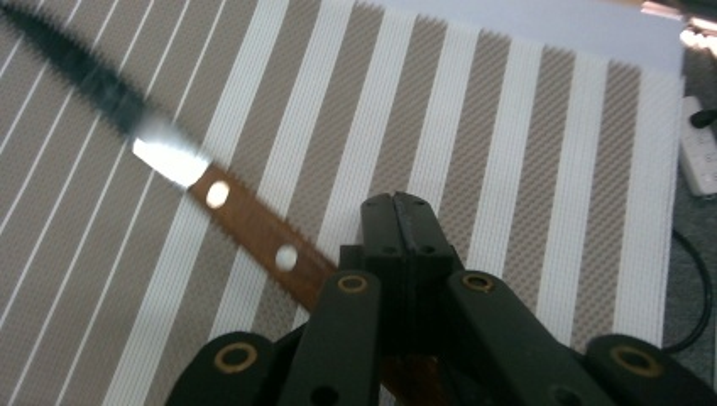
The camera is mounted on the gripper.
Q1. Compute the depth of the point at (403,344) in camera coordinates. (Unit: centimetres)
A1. Roughly 7.9 cm.

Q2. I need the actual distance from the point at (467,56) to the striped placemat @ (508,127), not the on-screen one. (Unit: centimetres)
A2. Somewhere around 2.8 cm.

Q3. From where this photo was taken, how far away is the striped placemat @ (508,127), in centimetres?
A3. About 11.9 cm from the camera.

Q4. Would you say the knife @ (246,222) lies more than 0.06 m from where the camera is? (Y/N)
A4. Y

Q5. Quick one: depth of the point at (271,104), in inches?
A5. Maybe 4.8 in.

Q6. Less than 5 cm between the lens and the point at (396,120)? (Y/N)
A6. N

